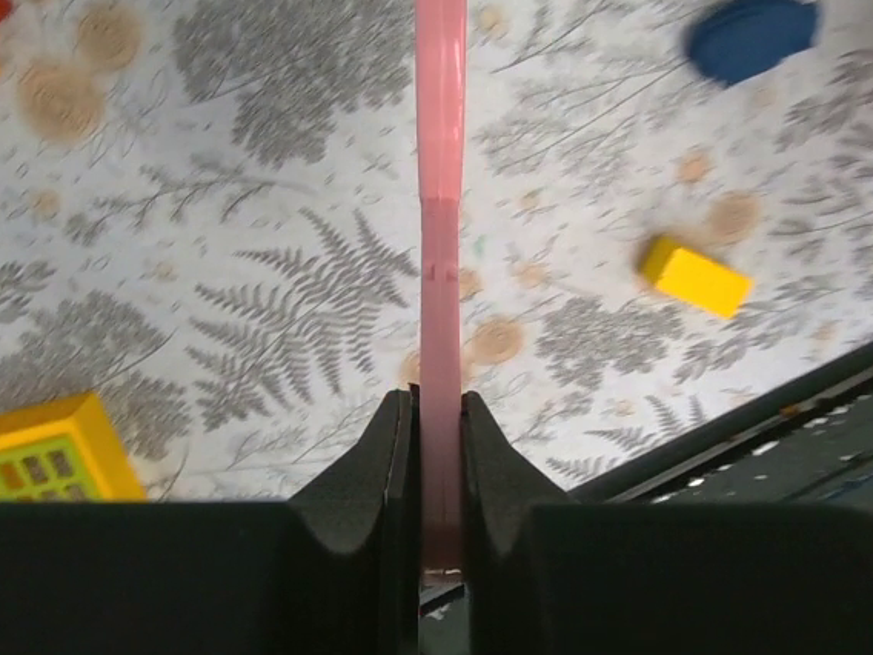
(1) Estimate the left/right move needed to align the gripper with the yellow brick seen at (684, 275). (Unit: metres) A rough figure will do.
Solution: right 0.13
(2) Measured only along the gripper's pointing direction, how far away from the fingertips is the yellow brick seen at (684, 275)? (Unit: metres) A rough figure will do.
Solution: 0.16
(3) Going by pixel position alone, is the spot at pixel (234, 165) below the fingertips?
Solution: no
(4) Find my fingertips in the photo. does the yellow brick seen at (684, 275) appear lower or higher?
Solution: higher
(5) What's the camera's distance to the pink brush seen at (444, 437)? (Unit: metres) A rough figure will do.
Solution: 0.12
